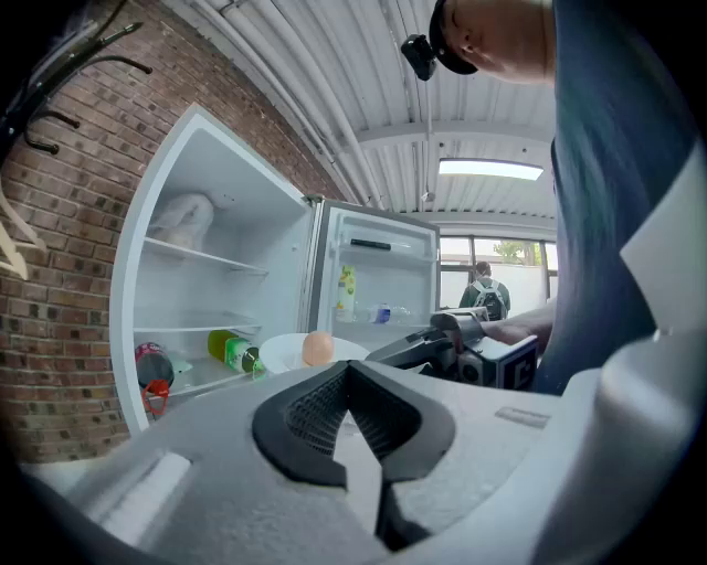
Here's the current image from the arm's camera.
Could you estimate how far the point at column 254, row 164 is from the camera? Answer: 0.33 m.
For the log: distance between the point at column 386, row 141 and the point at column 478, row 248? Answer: 2.83 m.
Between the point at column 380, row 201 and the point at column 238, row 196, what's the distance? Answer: 2.32 m.
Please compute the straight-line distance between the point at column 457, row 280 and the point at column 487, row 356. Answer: 3.45 m.
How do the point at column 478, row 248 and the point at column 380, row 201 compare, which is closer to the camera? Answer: The point at column 380, row 201.
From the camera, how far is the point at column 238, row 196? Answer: 0.44 m.
